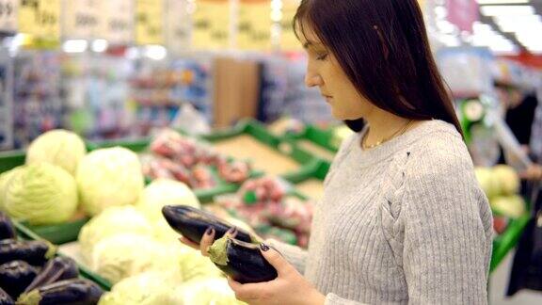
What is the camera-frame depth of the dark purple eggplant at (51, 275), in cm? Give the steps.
Edge pixels: (25, 288), (78, 272)
Real size parallel to the image plane ≈ 17.9 cm
Size in pixels = sqrt((78 - 25)^2 + (288 - 272)^2) = 55 px
Focal length ≈ 560 px
Distance from the camera = focal length * real size / size in pixels = 560 * 17.9 / 55 = 182.3 cm
